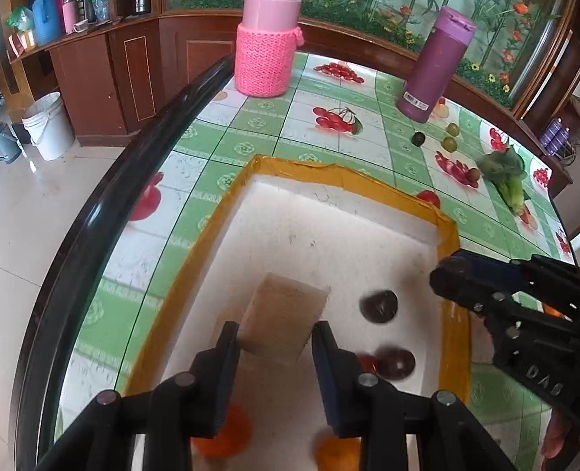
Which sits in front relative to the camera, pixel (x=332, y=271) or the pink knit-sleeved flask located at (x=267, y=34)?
pixel (x=332, y=271)

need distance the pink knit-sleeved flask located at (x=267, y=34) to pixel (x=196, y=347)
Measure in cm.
32.3 cm

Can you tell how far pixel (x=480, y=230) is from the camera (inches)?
10.8 in

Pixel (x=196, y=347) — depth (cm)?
15.0 cm

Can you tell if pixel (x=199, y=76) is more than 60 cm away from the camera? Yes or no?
no

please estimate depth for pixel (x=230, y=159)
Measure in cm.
24.8 cm

